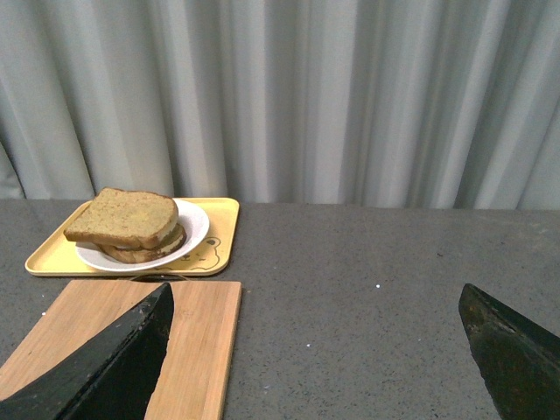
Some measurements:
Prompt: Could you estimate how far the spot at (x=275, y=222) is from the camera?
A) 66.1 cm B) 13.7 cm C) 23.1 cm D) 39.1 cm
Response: A

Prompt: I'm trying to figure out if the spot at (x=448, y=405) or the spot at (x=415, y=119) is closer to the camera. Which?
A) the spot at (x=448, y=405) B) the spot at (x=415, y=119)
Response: A

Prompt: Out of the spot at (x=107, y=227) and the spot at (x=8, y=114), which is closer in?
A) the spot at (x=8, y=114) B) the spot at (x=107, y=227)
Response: B

